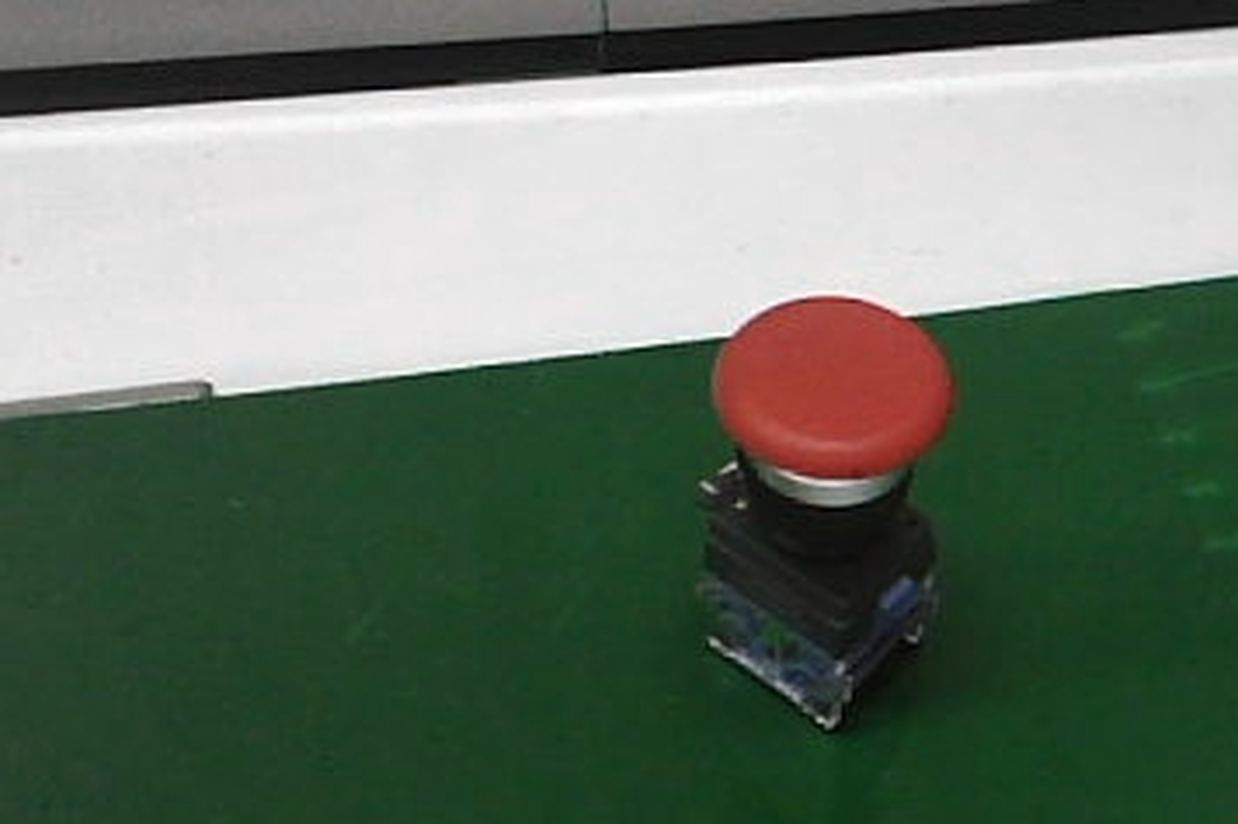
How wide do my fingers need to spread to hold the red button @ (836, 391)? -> around 4 centimeters
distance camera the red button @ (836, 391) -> around 27 centimeters
